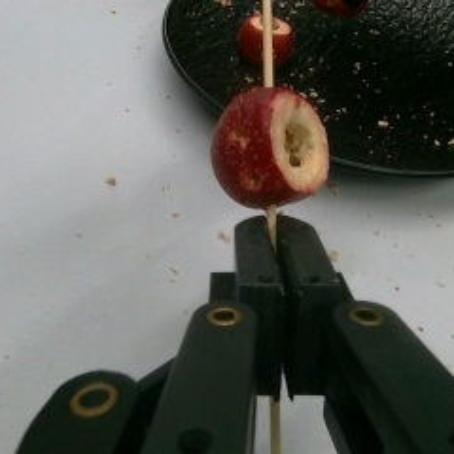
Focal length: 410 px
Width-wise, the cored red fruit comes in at 2.4 centimeters.
